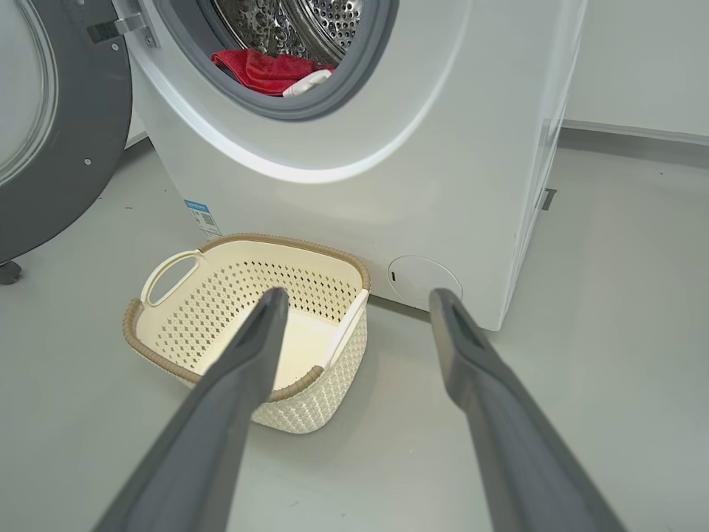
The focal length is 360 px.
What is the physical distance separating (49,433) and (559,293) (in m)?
0.79

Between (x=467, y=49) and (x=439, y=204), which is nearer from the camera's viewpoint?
(x=467, y=49)

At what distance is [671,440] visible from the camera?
0.39m

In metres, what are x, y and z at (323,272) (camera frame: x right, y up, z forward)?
(-0.045, -0.008, 0.524)

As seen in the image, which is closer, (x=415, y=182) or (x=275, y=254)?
(x=415, y=182)

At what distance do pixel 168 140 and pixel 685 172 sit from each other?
1.02m

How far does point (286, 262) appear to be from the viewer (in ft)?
1.81

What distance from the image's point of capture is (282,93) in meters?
0.47

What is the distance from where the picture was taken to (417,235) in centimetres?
46.2

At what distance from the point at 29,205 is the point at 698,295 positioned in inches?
36.36

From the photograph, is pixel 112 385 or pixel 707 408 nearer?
pixel 707 408

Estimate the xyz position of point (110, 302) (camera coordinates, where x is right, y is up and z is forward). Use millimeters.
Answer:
(-494, -73, 709)

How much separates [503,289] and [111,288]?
75.9 cm

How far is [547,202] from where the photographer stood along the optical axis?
0.77 m

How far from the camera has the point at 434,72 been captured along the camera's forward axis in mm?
351

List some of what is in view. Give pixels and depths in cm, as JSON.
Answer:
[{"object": "skirting board", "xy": [683, 137], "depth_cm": 75.1}, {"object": "washing machine", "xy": [463, 148], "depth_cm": 36.9}, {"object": "basket", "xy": [167, 363], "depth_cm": 39.4}]

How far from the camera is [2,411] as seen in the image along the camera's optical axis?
521mm

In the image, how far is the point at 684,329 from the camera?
0.49 metres
